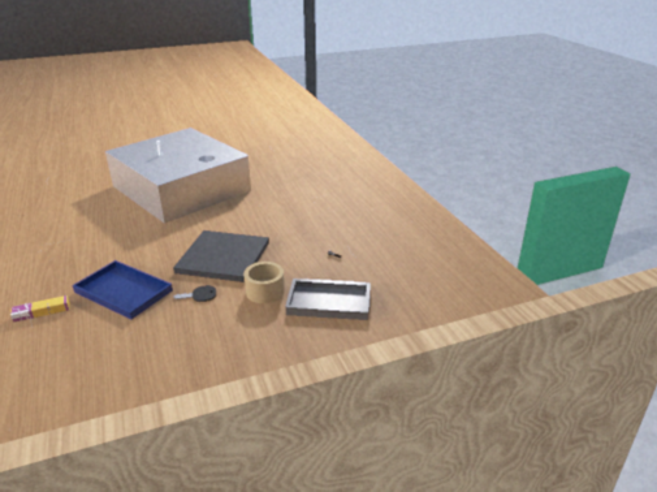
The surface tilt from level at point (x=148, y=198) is 90 degrees.
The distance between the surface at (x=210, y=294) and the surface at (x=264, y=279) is 6 cm.
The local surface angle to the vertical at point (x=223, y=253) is 90 degrees.
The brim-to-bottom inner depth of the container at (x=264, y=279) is 2 cm.
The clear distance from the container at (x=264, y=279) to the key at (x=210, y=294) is 3 cm.
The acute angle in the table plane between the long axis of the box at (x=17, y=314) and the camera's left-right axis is 21 degrees.
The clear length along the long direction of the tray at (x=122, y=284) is 9 cm.
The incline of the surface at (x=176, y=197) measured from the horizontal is 90 degrees.
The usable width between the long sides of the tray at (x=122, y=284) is 6 cm.
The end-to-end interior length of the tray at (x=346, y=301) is 8 cm.
